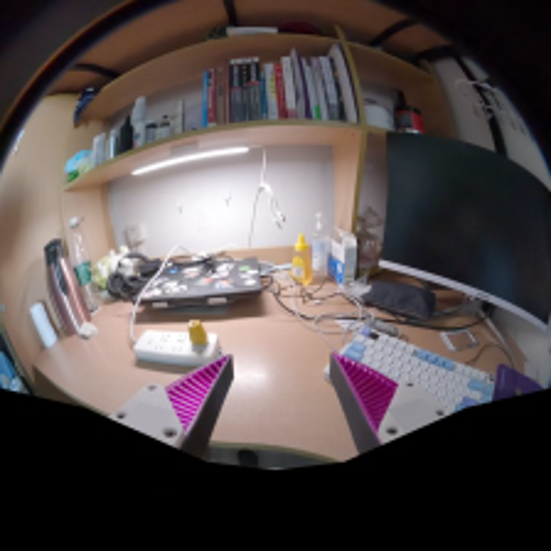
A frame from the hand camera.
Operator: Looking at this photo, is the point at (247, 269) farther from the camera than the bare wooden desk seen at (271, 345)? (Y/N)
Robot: Y
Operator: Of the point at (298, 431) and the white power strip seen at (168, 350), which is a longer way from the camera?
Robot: the white power strip seen at (168, 350)
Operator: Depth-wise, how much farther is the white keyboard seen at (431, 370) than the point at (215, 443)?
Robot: ~3.6 centimeters
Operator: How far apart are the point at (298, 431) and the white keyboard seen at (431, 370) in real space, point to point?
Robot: ~22.8 centimeters
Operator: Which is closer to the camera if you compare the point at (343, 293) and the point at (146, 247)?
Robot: the point at (343, 293)
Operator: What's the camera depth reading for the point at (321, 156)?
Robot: ~78.9 centimeters
